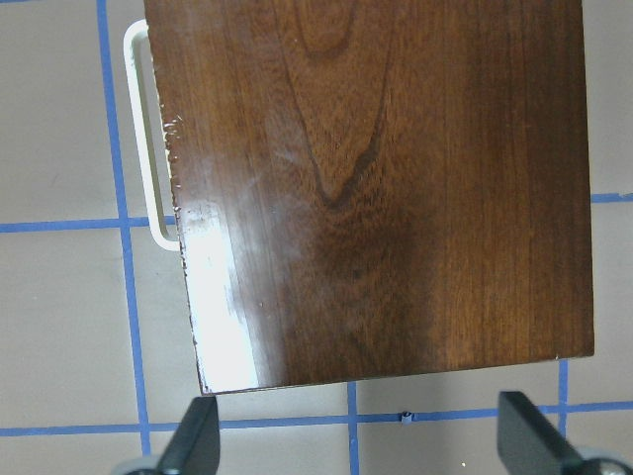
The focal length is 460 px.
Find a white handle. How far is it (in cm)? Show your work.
Location: (136, 32)
Endpoints: (132, 24), (165, 248)
Apparent span = √((165 − 132)² + (248 − 24)²) = 226 px
True span ≈ 16.4 cm
Depth = focal length × true span ÷ apparent span = 460 × 16.4 ÷ 226 = 33.4 cm
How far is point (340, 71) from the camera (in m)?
0.278
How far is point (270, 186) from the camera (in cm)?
28.7
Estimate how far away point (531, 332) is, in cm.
30.0
